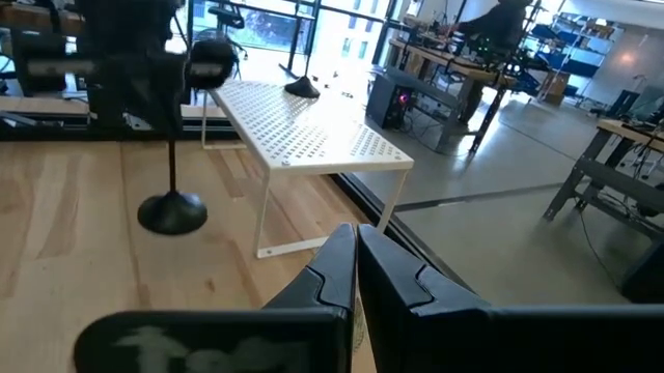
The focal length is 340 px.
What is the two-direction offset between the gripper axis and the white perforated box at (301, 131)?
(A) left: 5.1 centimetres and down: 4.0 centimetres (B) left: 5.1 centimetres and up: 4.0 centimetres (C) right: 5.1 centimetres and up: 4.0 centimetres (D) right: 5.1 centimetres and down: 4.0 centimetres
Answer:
A
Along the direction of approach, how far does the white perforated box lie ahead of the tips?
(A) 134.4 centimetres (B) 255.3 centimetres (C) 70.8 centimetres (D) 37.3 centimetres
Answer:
D
